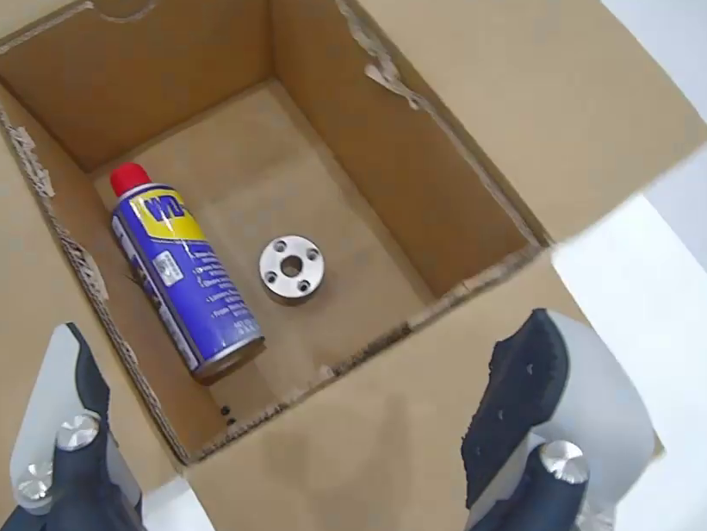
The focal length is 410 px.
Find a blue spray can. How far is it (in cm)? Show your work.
Position in the image: (187, 272)
Edges: (143, 287), (212, 247)
Apparent size = √((212 - 143)² + (287 - 247)²) = 80 px
True size ≈ 6.3 cm
Depth = focal length · true size / apparent size = 410 · 6.3 / 80 = 32.3 cm
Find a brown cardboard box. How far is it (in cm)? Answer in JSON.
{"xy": [362, 126], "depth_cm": 33.3}
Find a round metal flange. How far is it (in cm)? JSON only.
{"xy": [294, 269], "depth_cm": 38.9}
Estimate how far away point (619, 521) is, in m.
0.347
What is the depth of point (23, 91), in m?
0.291
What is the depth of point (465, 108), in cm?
24.3
